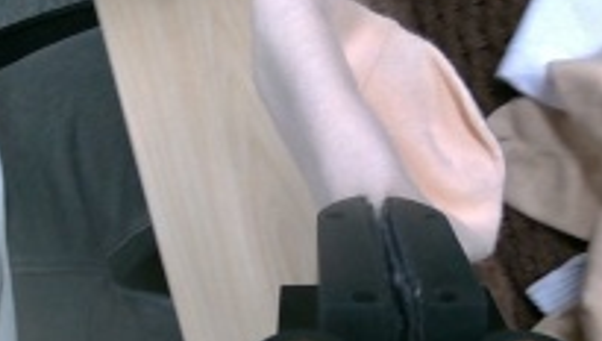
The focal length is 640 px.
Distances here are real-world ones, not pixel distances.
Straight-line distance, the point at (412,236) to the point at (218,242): twenty-seven centimetres.
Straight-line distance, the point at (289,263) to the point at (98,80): twenty-three centimetres.
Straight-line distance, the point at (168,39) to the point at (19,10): ninety-nine centimetres.
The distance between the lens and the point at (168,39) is forty centimetres.
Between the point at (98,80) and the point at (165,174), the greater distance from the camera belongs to the point at (98,80).
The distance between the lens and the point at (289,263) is thirty-five centimetres.
